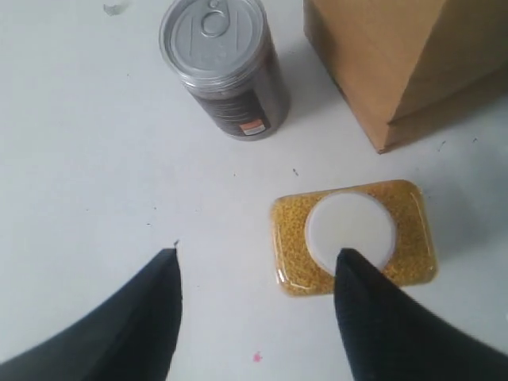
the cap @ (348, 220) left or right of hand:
Right.
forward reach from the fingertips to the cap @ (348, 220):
0.055 m.
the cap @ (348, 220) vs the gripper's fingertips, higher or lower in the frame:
Higher.
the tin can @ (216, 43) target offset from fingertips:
Left 0.026 m / up 0.061 m / forward 0.171 m.
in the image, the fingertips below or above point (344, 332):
Above.
